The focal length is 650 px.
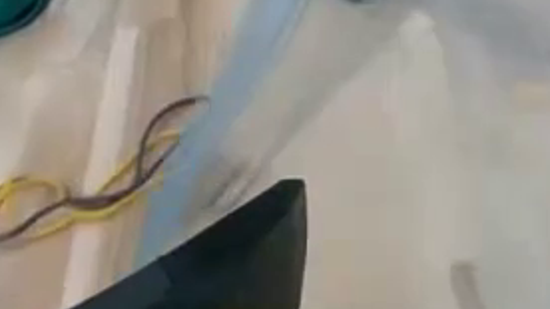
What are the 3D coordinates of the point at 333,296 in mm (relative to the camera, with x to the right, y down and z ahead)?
(26, 61, 285)

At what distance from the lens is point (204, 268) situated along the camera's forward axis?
7.8 cm

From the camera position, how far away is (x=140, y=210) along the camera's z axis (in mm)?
350

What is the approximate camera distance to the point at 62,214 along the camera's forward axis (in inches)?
14.37

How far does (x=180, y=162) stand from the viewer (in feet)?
1.192

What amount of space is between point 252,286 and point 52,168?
12.99 inches

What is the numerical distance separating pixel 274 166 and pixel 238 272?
0.263 meters

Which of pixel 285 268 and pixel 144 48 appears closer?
pixel 285 268

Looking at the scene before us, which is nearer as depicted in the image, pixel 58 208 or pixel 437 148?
pixel 437 148

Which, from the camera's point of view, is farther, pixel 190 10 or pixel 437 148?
pixel 190 10

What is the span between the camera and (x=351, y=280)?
0.287m

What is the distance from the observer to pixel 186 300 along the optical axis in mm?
72

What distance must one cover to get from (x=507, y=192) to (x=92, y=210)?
0.696 feet

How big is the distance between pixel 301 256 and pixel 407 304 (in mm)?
182

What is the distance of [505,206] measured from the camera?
0.284m

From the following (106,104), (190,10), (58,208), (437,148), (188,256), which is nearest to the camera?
(188,256)

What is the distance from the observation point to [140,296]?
0.073m

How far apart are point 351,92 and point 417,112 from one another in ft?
0.136

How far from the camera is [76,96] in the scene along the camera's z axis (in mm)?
427

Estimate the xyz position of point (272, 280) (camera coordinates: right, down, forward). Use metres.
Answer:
(0.000, 0.017, 0.090)

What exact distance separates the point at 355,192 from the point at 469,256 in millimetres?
65

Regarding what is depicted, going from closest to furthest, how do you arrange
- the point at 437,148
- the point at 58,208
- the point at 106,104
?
the point at 437,148 < the point at 58,208 < the point at 106,104

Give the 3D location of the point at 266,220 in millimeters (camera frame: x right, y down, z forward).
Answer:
(-1, 9, 91)
